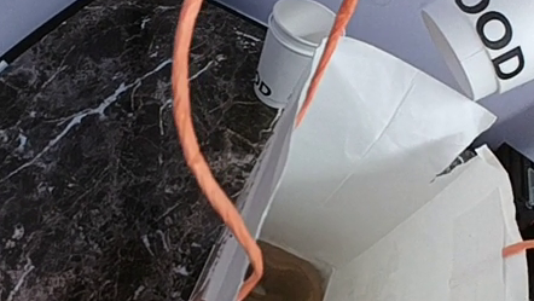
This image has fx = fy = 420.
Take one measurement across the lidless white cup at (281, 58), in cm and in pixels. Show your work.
Real size ≈ 14.2 cm
Endpoints: (261, 100), (311, 0)
Size in the image = √((311 − 261)² + (100 − 0)²) = 112 px
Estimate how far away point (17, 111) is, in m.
0.418
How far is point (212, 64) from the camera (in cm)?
54.9
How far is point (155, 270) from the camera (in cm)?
37.1
